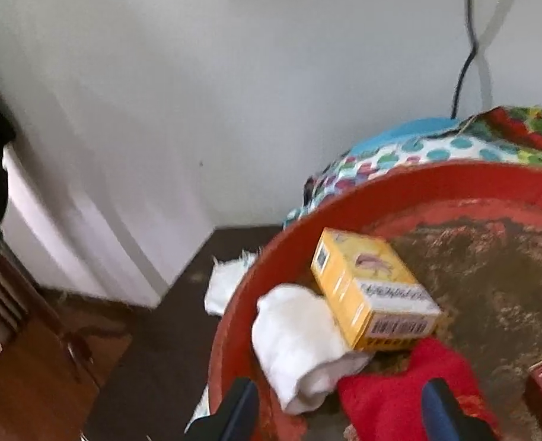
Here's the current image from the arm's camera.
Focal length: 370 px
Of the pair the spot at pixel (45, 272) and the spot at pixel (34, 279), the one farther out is the spot at pixel (34, 279).
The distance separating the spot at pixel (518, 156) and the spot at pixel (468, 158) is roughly 0.063 meters.
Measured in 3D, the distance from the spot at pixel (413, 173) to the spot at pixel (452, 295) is 0.125 meters.
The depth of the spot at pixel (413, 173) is 0.305 meters.
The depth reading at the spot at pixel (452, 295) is 0.224 meters.
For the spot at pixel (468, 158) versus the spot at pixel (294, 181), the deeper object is the spot at pixel (294, 181).
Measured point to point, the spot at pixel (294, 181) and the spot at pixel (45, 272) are 1.873 meters apart.
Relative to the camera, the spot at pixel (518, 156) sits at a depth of 0.314 meters.
